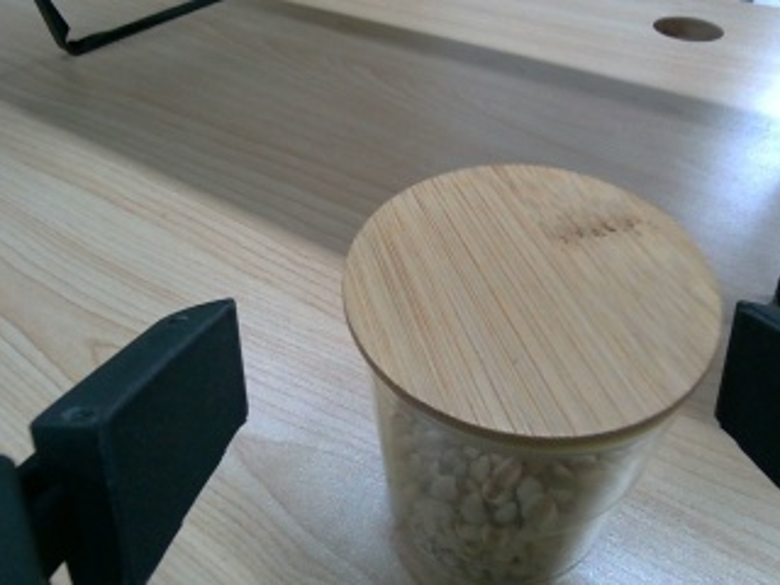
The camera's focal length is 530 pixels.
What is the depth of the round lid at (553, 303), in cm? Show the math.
Real span ≈ 6.5 cm
Edges: (347, 303), (720, 303)
Span in pixels = 720 - 347 = 373 px
Depth = focal length * real span / span in pixels = 530 * 6.5 / 373 = 9.2 cm
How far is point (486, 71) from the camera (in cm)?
34.0
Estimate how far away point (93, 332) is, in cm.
19.3
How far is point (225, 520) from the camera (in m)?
0.15
